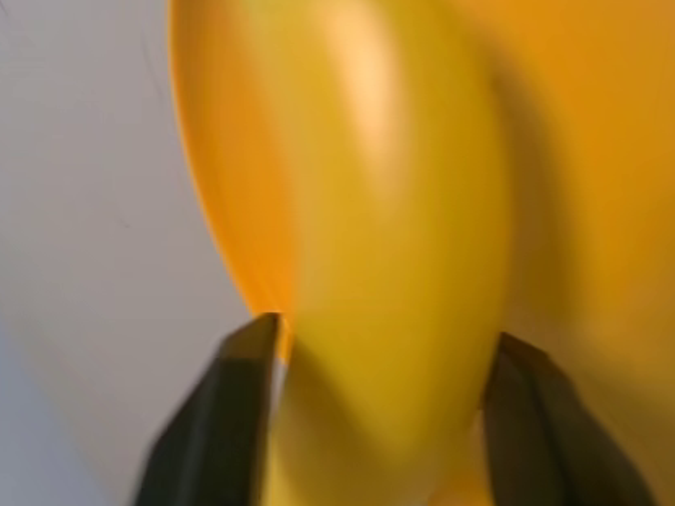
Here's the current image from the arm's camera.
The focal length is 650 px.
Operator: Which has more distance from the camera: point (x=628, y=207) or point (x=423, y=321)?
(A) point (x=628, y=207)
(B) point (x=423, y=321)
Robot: A
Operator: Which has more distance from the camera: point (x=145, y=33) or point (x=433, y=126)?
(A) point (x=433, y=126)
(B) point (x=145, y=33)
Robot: B
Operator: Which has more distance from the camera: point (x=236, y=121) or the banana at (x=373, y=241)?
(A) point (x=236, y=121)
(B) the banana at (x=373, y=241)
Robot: A
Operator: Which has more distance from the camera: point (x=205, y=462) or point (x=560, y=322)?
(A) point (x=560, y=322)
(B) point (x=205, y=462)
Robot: A
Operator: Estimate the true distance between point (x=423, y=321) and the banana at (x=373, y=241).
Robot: 14 mm
